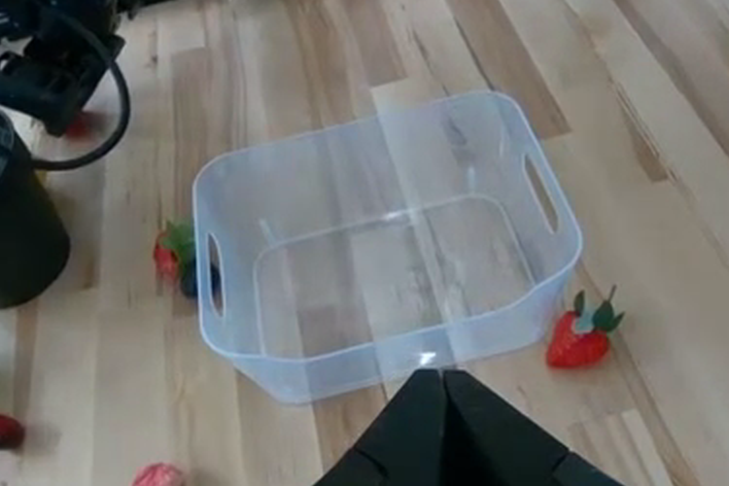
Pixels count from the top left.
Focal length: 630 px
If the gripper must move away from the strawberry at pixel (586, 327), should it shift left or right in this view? Left
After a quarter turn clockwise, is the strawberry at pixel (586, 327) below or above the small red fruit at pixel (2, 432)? Below
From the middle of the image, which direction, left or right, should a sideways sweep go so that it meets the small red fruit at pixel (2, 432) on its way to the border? Left
